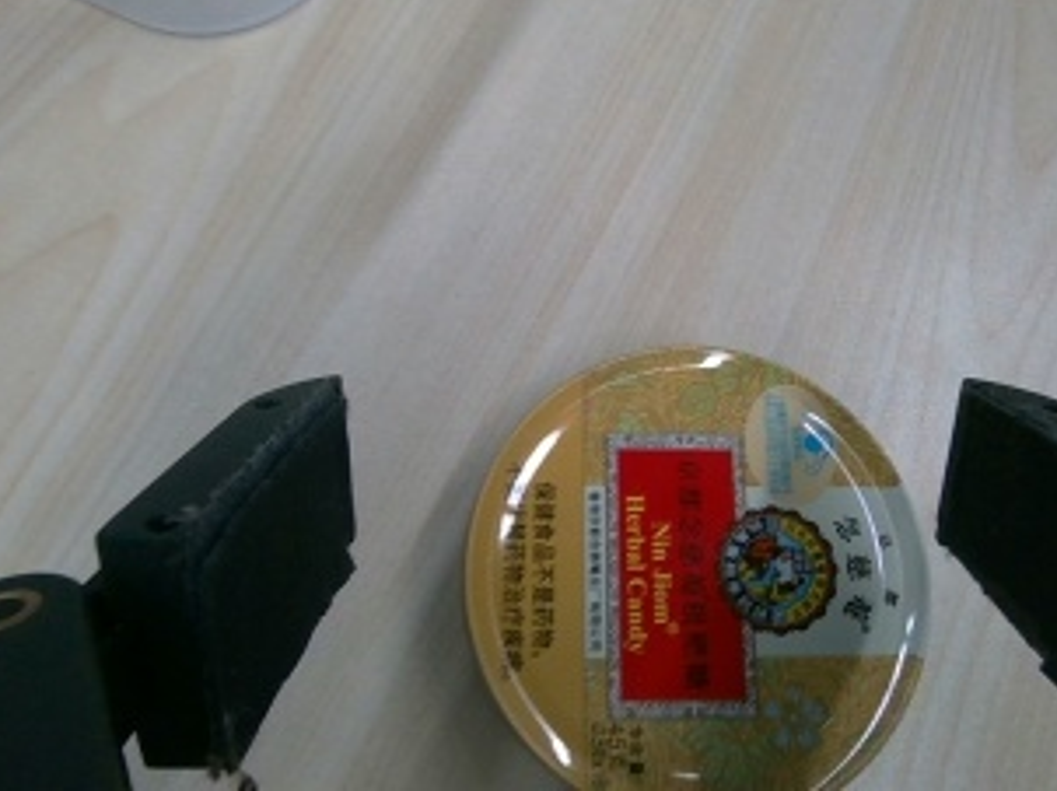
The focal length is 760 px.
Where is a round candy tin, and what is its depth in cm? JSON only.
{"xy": [698, 565], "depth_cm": 11.3}
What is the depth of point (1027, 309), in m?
0.157
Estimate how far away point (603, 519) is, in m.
0.114
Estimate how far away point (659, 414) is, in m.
0.120
